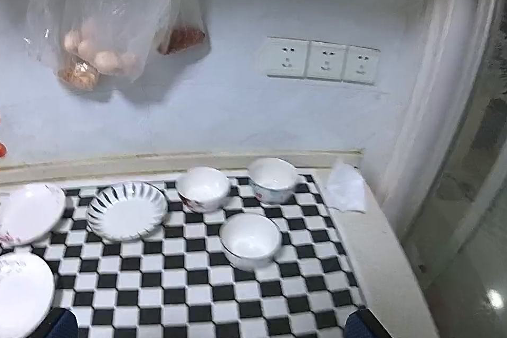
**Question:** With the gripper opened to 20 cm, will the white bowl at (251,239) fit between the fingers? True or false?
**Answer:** true

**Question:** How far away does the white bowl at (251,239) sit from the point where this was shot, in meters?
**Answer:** 0.590 m

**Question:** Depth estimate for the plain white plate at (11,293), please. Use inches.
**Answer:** 21.5 in

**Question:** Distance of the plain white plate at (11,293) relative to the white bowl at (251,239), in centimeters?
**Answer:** 49.0 cm

